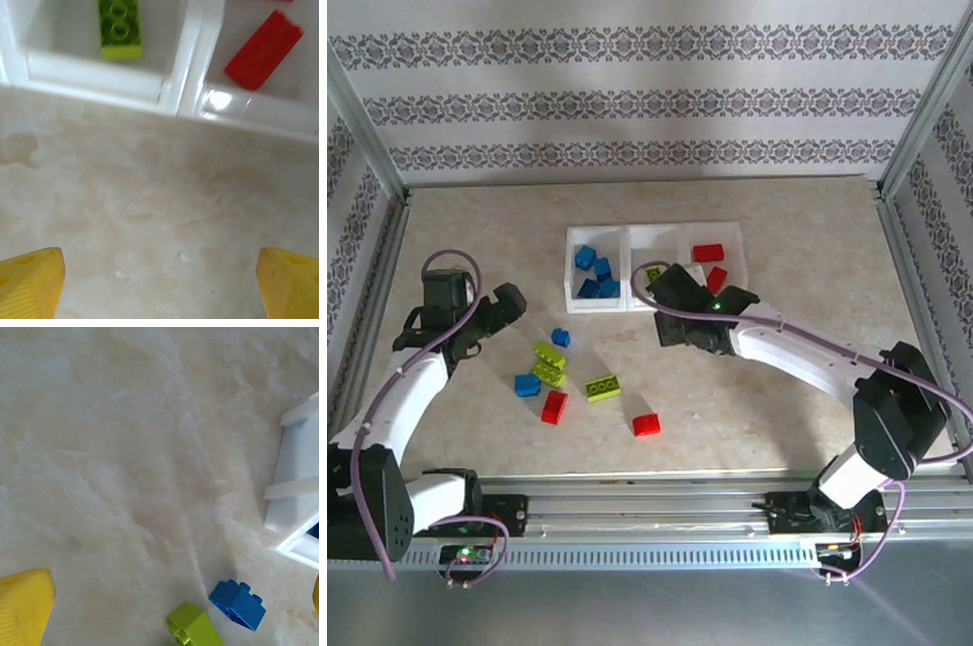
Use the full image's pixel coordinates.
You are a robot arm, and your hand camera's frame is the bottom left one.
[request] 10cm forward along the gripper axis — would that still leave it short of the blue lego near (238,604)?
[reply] no
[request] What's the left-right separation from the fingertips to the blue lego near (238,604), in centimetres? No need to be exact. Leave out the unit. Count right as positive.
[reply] 4
